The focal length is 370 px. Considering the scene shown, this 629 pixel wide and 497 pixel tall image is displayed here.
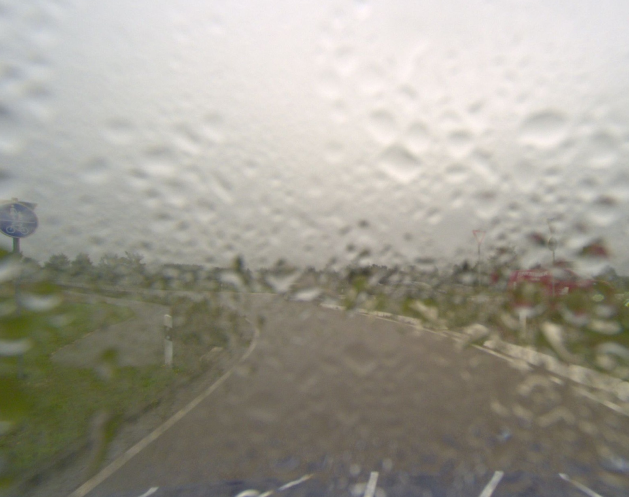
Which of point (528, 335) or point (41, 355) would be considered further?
point (41, 355)

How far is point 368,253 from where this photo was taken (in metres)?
43.5

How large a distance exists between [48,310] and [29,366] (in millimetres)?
16094

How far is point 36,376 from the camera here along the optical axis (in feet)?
25.3

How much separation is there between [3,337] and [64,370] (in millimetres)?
5984

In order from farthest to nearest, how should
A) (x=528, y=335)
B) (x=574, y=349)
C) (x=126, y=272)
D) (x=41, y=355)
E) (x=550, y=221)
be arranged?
1. (x=126, y=272)
2. (x=550, y=221)
3. (x=41, y=355)
4. (x=528, y=335)
5. (x=574, y=349)

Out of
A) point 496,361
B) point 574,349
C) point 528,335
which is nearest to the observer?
point 574,349

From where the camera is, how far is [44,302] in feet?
93.6

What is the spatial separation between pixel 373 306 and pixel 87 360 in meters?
12.8

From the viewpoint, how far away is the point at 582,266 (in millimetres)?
20785

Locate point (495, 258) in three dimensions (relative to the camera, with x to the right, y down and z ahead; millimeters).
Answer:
(20007, 1009, 37760)

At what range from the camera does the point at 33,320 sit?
17206mm

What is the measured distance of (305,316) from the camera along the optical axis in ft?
61.4

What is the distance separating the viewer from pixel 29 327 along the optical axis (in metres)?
14.9

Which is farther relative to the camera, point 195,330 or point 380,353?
point 195,330

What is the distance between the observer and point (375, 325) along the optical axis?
13.7 m

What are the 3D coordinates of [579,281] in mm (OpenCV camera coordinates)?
(12514, 1453, 15459)

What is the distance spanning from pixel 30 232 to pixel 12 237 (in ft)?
0.93

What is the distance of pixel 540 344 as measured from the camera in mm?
6765

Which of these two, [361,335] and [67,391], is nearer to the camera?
[67,391]

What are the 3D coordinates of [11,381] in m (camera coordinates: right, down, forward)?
(-5.22, 2.40, 7.31)

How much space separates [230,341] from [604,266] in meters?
87.3

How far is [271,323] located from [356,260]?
28.0m
